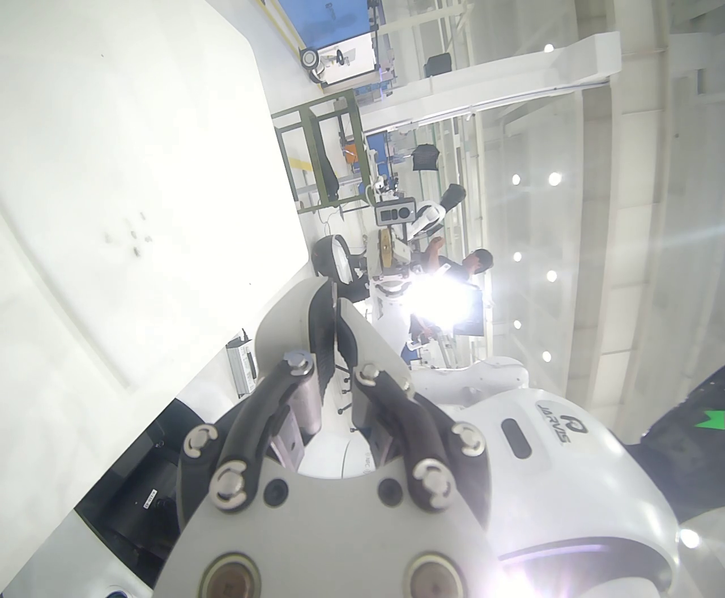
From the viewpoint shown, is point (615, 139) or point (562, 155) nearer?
point (615, 139)

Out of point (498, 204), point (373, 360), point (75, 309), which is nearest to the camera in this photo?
point (373, 360)

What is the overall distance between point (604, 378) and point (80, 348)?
6066mm

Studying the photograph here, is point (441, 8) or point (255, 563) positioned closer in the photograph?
point (255, 563)

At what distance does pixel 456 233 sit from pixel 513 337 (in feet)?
8.25

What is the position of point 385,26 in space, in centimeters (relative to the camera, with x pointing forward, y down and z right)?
(401.3, -435.5, 67.8)

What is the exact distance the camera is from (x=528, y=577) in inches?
11.09

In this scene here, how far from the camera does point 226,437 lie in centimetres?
7.5

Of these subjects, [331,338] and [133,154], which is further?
[133,154]

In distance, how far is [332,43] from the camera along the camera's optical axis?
3546mm

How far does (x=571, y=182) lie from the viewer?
12.549 ft

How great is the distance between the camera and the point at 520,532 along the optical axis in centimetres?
29.6

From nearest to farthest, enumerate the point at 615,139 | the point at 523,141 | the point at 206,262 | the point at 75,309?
the point at 75,309 < the point at 206,262 < the point at 615,139 < the point at 523,141

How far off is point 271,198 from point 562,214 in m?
5.14

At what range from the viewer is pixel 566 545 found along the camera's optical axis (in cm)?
27.1

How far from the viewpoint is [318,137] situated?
191.5cm

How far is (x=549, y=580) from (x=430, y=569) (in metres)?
0.41

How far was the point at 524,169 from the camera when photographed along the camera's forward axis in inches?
179.74

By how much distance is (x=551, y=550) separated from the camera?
276 millimetres

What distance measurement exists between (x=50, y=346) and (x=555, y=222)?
5.64 m

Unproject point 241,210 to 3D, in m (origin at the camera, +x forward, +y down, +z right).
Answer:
(0.519, -0.177, -0.196)

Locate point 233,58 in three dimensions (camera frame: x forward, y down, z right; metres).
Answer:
(0.559, -0.533, -0.238)

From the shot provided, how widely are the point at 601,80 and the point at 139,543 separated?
208.09 inches
